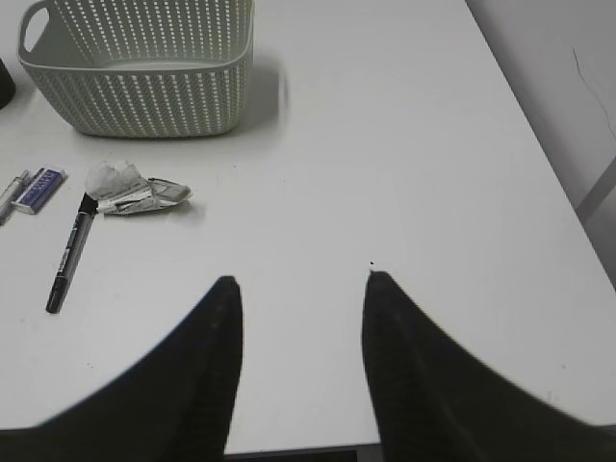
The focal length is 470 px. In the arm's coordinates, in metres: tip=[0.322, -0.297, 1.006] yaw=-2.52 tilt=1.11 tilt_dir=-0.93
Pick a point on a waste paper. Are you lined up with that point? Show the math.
Waste paper: pixel (130, 186)
Going straight down, the gripper lands: below the picture
Error right in the picture: about -0.150 m
Error up in the picture: about 0.218 m
Picture right, in the arm's axes = (cos(yaw), sin(yaw)) = (cos(-2.52), sin(-2.52)) = (-0.813, -0.582)
Picture up, in the arm's axes = (-sin(yaw), cos(yaw)) = (0.582, -0.813)
Move = error right * picture right + error up * picture up = -0.150 * (-0.813, -0.582) + 0.218 * (0.582, -0.813) = (0.249, -0.090) m
New position = tip + move = (0.322, -0.297) + (0.249, -0.090) = (0.571, -0.387) m
Length of the move = sqrt(0.249^2 + (-0.090)^2) = 0.265 m
Lined up (within 0.02 m)? 0.265 >= 0.02, so no
